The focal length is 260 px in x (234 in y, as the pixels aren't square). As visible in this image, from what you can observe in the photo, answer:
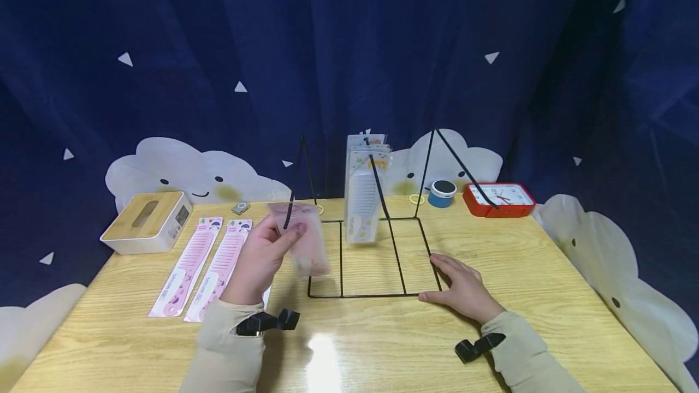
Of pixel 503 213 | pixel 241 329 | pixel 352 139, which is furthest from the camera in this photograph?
pixel 503 213

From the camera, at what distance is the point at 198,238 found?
0.609m

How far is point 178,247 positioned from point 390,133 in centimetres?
55.3

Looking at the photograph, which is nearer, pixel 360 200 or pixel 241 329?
pixel 241 329

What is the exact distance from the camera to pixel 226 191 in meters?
0.671

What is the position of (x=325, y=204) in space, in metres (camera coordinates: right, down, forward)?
(-0.055, 0.025, 0.691)

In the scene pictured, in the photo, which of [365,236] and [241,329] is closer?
[241,329]

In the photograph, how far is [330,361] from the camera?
415mm

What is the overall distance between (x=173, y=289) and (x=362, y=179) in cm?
44.2

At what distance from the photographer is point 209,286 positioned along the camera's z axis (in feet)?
1.688

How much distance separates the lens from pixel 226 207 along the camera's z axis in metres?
0.693

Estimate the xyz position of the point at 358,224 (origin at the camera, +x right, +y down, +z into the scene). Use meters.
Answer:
(0.024, 0.062, 0.512)

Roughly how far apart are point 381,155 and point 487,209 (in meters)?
0.397

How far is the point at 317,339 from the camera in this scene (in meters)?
0.440

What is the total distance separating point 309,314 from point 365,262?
0.526ft

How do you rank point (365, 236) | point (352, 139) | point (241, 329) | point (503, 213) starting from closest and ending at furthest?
point (241, 329) < point (352, 139) < point (365, 236) < point (503, 213)

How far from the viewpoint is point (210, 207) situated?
69.8 centimetres

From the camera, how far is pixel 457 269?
485mm

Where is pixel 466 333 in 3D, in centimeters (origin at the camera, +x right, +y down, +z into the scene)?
(20.3, 25.8, 44.3)

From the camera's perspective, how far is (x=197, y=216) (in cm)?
66.6

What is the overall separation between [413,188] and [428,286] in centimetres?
28.9

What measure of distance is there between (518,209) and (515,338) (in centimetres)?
36.7

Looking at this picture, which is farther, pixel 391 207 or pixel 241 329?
pixel 391 207
